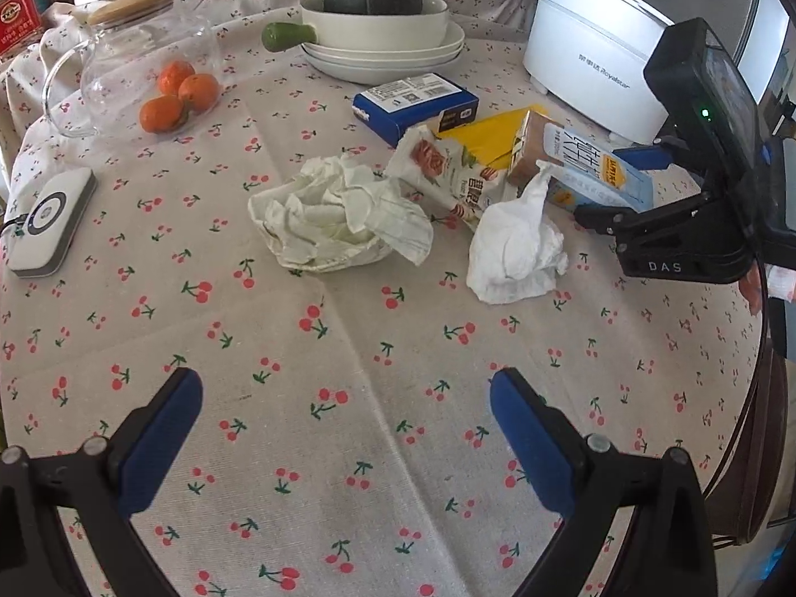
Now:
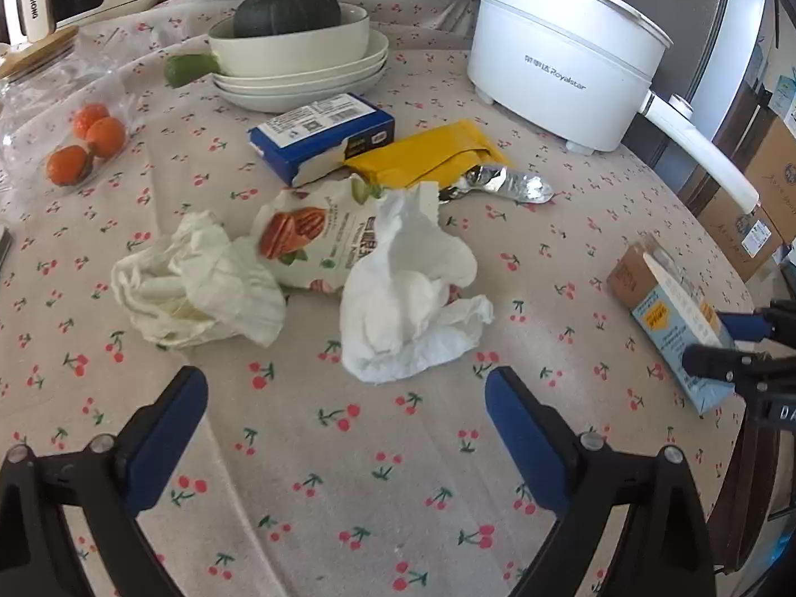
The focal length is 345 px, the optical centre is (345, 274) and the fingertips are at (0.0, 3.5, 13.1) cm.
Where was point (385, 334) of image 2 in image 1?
[520, 262]
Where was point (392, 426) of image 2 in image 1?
[500, 342]
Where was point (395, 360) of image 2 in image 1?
[506, 287]
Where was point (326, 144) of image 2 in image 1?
[427, 113]
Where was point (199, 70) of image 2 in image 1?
[296, 38]
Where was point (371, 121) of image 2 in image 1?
[460, 99]
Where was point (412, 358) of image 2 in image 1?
[516, 289]
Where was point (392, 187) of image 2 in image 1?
[481, 161]
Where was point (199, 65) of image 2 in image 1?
[296, 33]
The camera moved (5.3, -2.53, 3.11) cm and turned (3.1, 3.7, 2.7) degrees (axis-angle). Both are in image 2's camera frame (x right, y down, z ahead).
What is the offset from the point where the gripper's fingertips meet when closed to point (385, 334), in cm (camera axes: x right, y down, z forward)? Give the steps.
In image 1: (520, 262)
Lens distortion: too large to triangulate
Estimated depth ≈ 14.3 cm
Right of the camera = (x − centre x) × depth / focal length = (385 − 345) × 14.3 / 345 = 1.7 cm
Down from the camera = (y − centre y) × depth / focal length = (334 − 274) × 14.3 / 345 = 2.5 cm
Offset = (right, down, depth) − fingertips = (1.7, 2.5, 14.3) − (0.0, 3.5, 13.1) = (1.7, -1.0, 1.2) cm
Would closing now pinch that exact spot? maybe
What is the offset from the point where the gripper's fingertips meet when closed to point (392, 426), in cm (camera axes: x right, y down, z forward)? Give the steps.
In image 1: (500, 342)
Lens distortion: too large to triangulate
Estimated depth ≈ 14.0 cm
Right of the camera ≈ 2.1 cm
Down from the camera ≈ 6.6 cm
Offset = (right, down, depth) − fingertips = (2.1, 6.6, 14.0) − (0.0, 3.5, 13.1) = (2.1, 3.1, 0.9) cm
Would closing now pinch that exact spot? no
